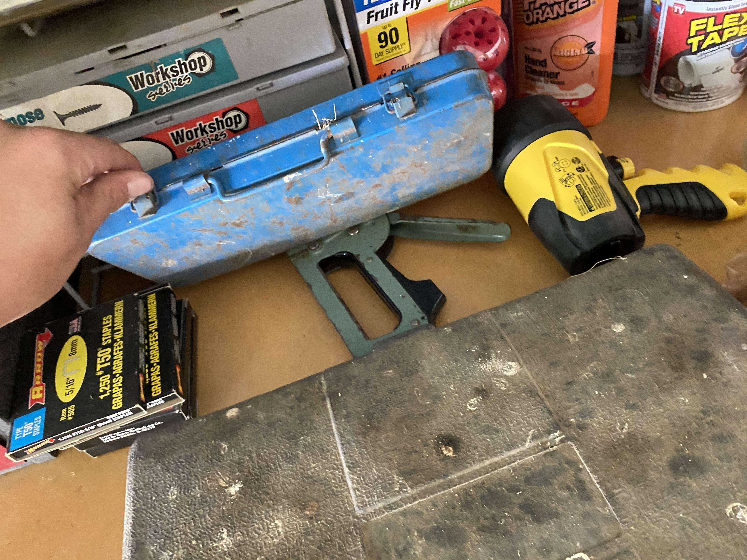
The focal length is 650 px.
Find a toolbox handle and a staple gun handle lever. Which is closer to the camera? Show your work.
Toolbox handle: pixel (288, 172), depth ≈ 44.4 cm
Staple gun handle lever: pixel (447, 228), depth ≈ 51.7 cm
Compare the depths: 44.4 < 51.7
Closer to the camera: toolbox handle
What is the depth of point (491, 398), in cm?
38.6
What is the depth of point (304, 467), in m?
0.383
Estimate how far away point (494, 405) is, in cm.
38.4
